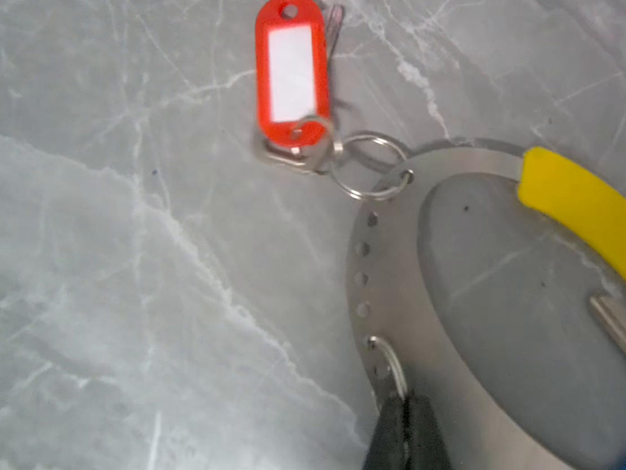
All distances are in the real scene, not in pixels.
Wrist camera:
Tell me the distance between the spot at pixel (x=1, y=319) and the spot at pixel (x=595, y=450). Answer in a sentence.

The vector from the spot at pixel (x=1, y=319) to the spot at pixel (x=595, y=450) has a length of 0.177 m.

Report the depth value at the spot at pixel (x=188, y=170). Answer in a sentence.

The spot at pixel (x=188, y=170) appears at a camera distance of 0.130 m.

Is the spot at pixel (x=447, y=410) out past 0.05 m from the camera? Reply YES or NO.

YES

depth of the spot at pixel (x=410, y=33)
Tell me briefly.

The depth of the spot at pixel (x=410, y=33) is 0.118 m.

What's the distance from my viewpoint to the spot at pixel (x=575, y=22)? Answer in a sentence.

Seen from the camera, the spot at pixel (x=575, y=22) lies at a depth of 0.107 m.

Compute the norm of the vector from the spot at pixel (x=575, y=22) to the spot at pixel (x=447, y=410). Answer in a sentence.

A straight line from the spot at pixel (x=575, y=22) to the spot at pixel (x=447, y=410) would be 0.124 m long.

